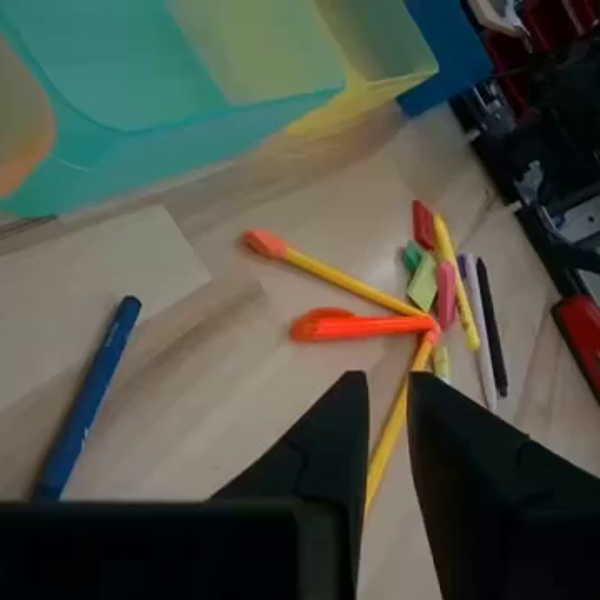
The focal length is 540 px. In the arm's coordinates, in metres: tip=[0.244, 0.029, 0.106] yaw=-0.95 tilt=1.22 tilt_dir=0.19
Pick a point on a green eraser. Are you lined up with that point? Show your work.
Green eraser: pixel (424, 282)
Going straight down, the gripper lands at: (91, 521)
Offset right in the image ≈ 0.191 m
Offset up in the image ≈ 0.214 m
Image right, in the arm's axes = (cos(yaw), sin(yaw)) = (cos(-0.95), sin(-0.95)) = (0.582, -0.813)
Image up, in the arm's axes = (-sin(yaw), cos(yaw)) = (0.813, 0.582)
Move = offset right * image right + offset up * image up = 0.191 * (0.582, -0.813) + 0.214 * (0.813, 0.582) = (0.285, -0.031) m
Goal = tip + move = (0.244, 0.029) + (0.285, -0.031) = (0.529, -0.002) m
Length of the move = sqrt(0.285^2 + (-0.031)^2) = 0.287 m
Lined up (within 0.02 m)? 0.287 >= 0.02, so no
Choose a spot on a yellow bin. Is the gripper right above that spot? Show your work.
Yellow bin: pixel (382, 47)
Going straight down, the gripper lands at: (91, 521)
Offset right in the image ≈ 0.111 m
Offset up in the image ≈ 0.410 m
Image right, in the arm's axes = (cos(yaw), sin(yaw)) = (cos(-0.95), sin(-0.95)) = (0.582, -0.813)
Image up, in the arm's axes = (-sin(yaw), cos(yaw)) = (0.813, 0.582)
Move = offset right * image right + offset up * image up = 0.111 * (0.582, -0.813) + 0.410 * (0.813, 0.582) = (0.398, 0.148) m
Goal = tip + move = (0.244, 0.029) + (0.398, 0.148) = (0.642, 0.177) m
Length of the move = sqrt(0.398^2 + 0.148^2) = 0.425 m
Lined up (within 0.02 m)? 0.425 >= 0.02, so no
